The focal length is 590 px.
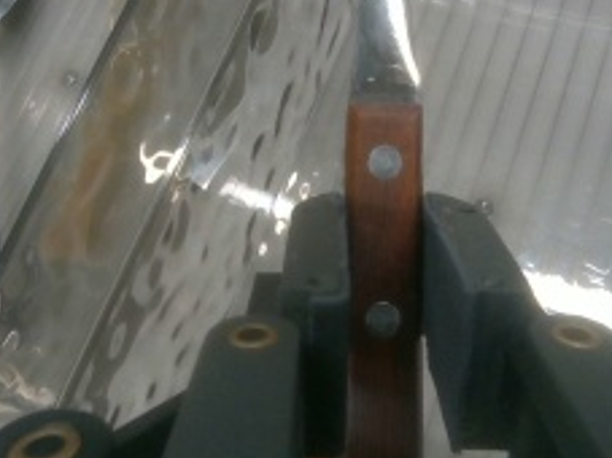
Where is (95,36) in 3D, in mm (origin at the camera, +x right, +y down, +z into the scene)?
(-96, -88, 268)

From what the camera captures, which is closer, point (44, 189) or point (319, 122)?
point (44, 189)

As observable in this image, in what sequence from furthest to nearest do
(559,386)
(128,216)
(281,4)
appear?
(128,216), (281,4), (559,386)

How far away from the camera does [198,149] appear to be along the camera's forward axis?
161 mm

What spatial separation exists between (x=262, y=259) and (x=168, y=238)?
0.065 meters

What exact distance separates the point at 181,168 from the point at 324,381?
0.098 meters

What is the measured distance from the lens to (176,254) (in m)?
0.168

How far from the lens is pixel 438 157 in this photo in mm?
219

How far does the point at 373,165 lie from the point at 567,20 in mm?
180

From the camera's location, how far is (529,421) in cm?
6.7

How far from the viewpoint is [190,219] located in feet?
0.555

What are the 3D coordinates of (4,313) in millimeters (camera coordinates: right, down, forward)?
(-81, 23, 162)

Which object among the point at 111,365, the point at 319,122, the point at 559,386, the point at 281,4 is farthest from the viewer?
the point at 319,122

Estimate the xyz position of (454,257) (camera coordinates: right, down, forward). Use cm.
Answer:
(2.0, 0.4, 7.6)

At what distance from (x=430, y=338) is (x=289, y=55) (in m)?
0.136

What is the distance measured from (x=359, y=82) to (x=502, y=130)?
0.477 ft

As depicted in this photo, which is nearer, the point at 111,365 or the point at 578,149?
the point at 111,365

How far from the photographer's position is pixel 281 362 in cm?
6.4

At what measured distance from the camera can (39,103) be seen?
0.264m

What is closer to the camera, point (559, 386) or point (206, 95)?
point (559, 386)

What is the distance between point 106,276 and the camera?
0.202 m

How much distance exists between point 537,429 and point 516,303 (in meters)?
0.014

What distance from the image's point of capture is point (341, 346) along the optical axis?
0.072m
